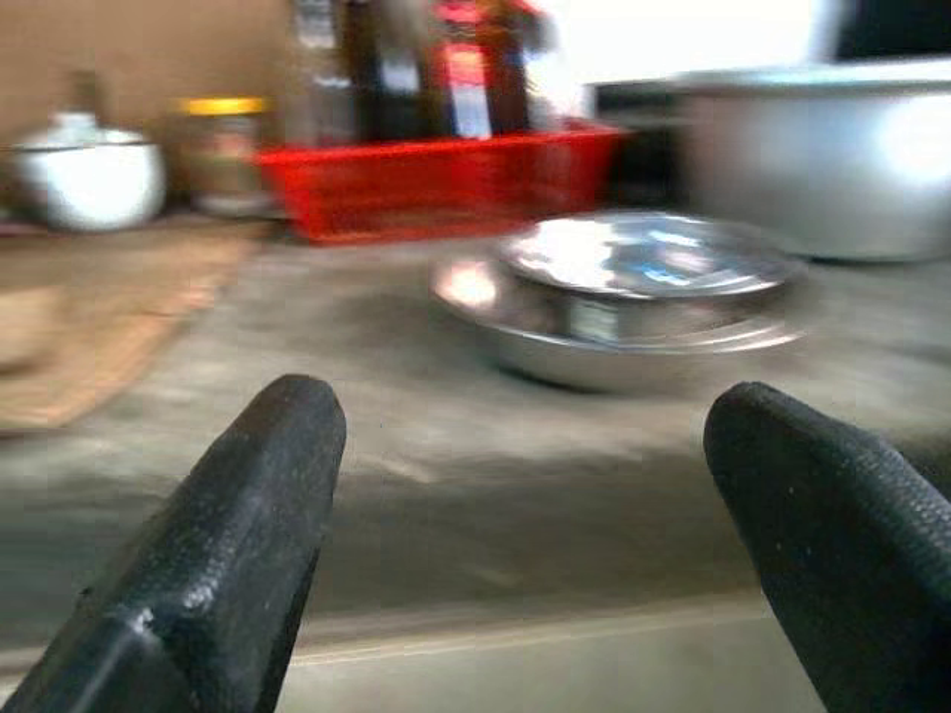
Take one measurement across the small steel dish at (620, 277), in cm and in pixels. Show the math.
Real size ~ 14.2 cm
Endpoints: (514, 277), (801, 277)
Size in the image = 801 - 514 = 287 px
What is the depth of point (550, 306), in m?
0.308
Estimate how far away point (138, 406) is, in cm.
28.6
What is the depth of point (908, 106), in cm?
36.0
